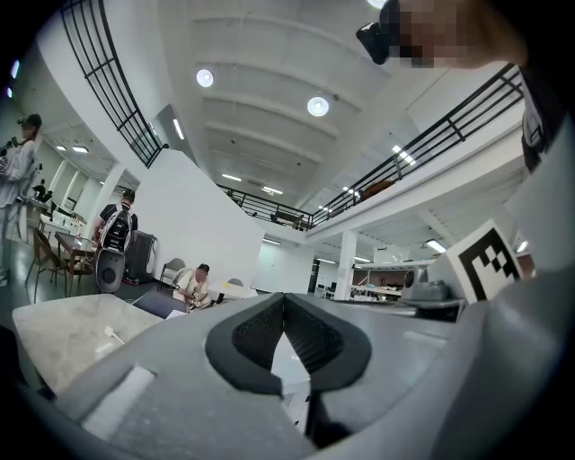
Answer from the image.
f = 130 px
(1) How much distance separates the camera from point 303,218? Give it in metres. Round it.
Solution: 5.6 m
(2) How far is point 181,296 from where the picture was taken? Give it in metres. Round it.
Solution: 1.6 m
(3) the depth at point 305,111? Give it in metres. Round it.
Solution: 3.6 m
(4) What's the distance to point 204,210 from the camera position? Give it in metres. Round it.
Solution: 3.0 m
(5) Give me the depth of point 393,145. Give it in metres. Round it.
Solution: 3.6 m
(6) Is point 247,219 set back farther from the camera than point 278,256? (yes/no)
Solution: no
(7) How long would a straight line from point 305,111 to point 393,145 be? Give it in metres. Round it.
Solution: 3.3 m
